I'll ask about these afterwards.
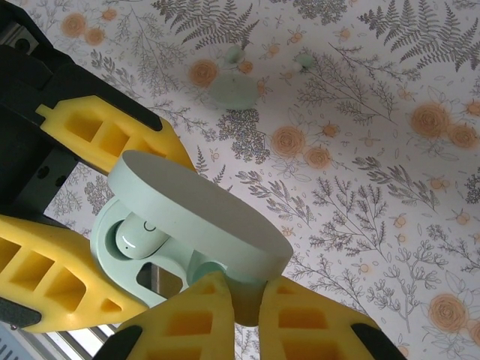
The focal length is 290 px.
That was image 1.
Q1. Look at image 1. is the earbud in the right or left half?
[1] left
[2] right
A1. 1

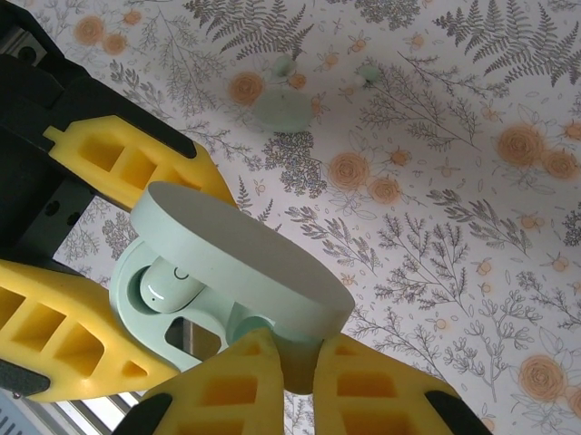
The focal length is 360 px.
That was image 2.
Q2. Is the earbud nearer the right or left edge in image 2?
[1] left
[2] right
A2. 1

